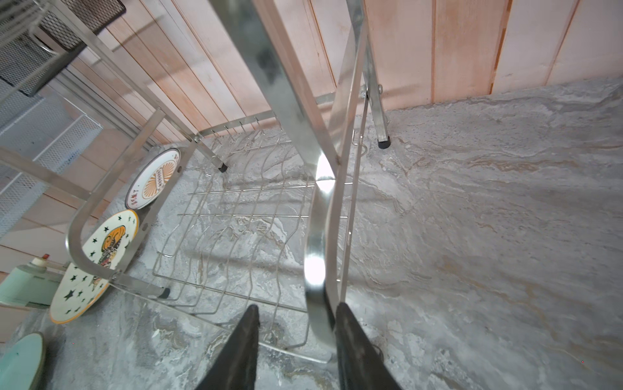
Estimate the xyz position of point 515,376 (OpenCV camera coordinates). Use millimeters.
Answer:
(149, 117, 148)

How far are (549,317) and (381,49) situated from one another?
12.07 inches

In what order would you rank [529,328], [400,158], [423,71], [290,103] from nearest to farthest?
[290,103] → [529,328] → [400,158] → [423,71]

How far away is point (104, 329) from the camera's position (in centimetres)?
36.1

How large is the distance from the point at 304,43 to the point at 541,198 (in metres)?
0.324

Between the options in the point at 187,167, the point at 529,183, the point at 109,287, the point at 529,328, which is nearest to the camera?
the point at 529,328

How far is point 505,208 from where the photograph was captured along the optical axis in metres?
0.199

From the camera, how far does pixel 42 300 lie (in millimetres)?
463

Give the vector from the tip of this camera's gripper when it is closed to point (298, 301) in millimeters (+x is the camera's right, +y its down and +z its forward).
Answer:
(4, 63, 145)

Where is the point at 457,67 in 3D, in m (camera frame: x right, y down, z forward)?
(0.209, -0.149, 0.281)

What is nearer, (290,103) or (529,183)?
(290,103)

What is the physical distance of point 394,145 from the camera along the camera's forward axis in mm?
290

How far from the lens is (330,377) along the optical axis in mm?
192

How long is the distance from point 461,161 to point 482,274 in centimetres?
11.4

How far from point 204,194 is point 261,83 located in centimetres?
39.7

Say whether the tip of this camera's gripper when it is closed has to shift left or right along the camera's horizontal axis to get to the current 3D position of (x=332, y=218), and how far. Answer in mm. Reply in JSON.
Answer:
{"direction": "right", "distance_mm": 18}

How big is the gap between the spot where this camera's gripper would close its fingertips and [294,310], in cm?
15.9

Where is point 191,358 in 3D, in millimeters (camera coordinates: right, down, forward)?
(-125, 189, 262)

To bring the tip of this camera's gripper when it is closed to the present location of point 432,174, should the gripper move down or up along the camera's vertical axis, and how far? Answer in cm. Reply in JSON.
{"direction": "up", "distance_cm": 6.9}

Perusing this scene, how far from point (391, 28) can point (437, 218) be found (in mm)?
227

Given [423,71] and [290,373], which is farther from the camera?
[423,71]

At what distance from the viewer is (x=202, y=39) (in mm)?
385

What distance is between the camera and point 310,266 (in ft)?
0.322

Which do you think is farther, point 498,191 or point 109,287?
point 109,287

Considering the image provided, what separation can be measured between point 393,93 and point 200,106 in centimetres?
43.1

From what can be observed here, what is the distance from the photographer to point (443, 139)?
263 millimetres

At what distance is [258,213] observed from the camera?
0.339m
